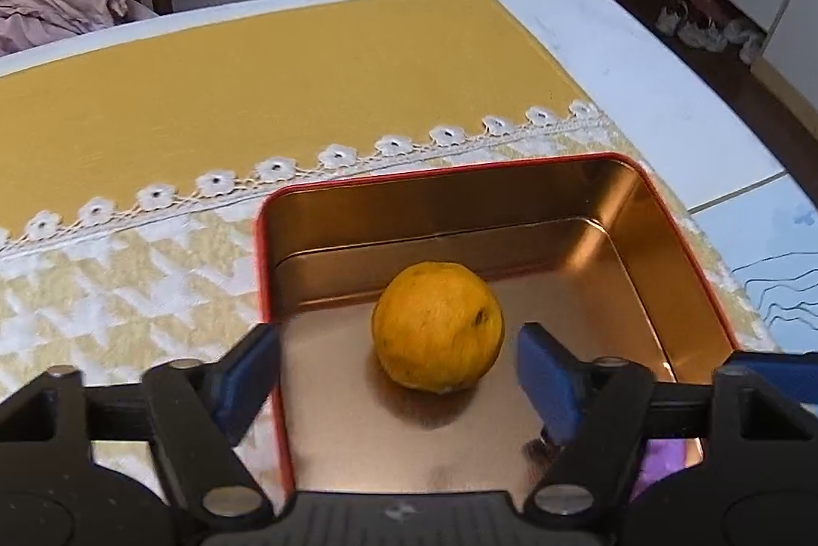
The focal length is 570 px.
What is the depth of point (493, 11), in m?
0.452
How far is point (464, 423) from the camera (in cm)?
23.6
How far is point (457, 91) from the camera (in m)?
0.379
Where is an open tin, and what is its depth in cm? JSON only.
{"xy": [646, 248], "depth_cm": 26.4}
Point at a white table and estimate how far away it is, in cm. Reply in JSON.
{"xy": [631, 75], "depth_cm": 42.2}
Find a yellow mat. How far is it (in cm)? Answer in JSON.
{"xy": [179, 90], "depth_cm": 35.6}
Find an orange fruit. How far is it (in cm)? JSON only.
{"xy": [437, 328], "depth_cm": 20.7}
